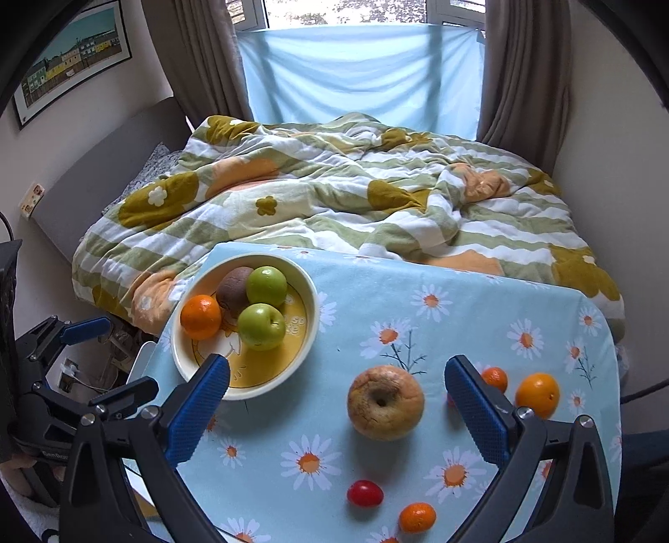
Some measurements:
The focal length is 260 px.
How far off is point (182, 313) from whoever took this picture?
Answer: ~0.277 metres.
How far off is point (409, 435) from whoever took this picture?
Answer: ~0.225 metres.
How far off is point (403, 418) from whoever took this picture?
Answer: ~0.187 metres.
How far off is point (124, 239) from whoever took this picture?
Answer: ~0.661 metres.
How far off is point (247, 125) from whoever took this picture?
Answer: ~0.836 metres.
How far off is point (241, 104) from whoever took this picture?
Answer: ~1.097 metres.
